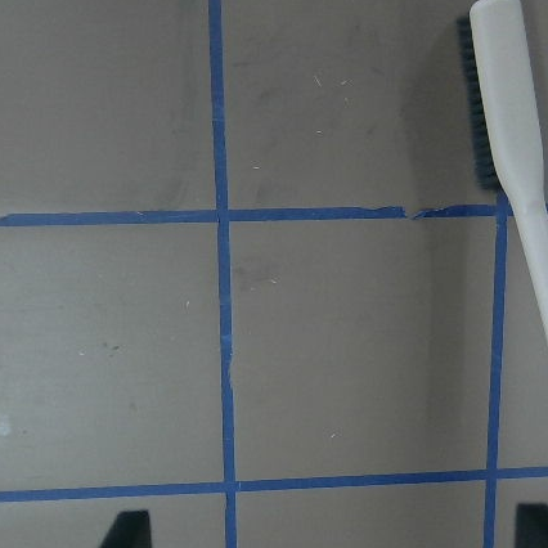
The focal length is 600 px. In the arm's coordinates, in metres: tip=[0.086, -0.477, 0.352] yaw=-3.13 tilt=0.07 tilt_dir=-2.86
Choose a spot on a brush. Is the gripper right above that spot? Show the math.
Brush: pixel (508, 158)
Going straight down, the gripper lands at: (273, 338)
Gap right in the picture: about 0.179 m
Gap up in the picture: about 0.139 m
Picture right, in the arm's axes = (cos(yaw), sin(yaw)) = (cos(-3.13), sin(-3.13)) = (-1.000, -0.012)
Picture up, in the arm's axes = (-sin(yaw), cos(yaw)) = (0.012, -1.000)
Move = gap right * picture right + gap up * picture up = 0.179 * (-1.000, -0.012) + 0.139 * (0.012, -1.000) = (-0.177, -0.141) m
Target = tip + move = (0.086, -0.477) + (-0.177, -0.141) = (-0.091, -0.618) m
Length of the move = sqrt((-0.177)^2 + (-0.141)^2) = 0.226 m
Lined up (within 0.02 m)? 0.226 >= 0.02, so no
